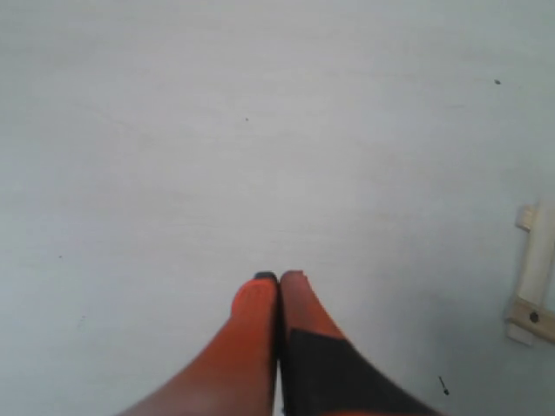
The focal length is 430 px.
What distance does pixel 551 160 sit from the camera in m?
0.383

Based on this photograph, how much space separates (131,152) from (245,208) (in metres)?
0.088

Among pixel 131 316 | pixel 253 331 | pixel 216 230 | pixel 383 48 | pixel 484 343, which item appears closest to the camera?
pixel 253 331

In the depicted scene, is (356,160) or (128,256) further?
(356,160)

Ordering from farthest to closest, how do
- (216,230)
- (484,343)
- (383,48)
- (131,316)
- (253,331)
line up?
(383,48)
(484,343)
(216,230)
(131,316)
(253,331)

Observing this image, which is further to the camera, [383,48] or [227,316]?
[383,48]

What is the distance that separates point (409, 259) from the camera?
32.5cm

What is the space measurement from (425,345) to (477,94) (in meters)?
0.223

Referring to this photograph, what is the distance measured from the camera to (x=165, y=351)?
0.880 ft

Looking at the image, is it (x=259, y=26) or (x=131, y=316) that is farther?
(x=259, y=26)

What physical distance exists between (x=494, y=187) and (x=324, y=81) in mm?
167

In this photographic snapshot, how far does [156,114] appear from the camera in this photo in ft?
1.004

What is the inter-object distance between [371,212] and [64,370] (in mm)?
226

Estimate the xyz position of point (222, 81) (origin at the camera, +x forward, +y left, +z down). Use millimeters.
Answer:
(326, 42, -97)

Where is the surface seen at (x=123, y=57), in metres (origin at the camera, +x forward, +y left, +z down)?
(0.311, 0.113, -0.110)

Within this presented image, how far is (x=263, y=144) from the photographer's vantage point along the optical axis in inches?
12.60

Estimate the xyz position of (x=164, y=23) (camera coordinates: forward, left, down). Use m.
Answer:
(0.326, 0.087, -0.142)

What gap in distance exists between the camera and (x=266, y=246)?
0.986 feet

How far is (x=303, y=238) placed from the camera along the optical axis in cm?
30.9

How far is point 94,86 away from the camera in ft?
0.985

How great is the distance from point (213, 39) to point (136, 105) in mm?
84

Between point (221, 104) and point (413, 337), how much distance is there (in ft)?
0.716

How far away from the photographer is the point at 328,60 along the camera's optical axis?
0.354m
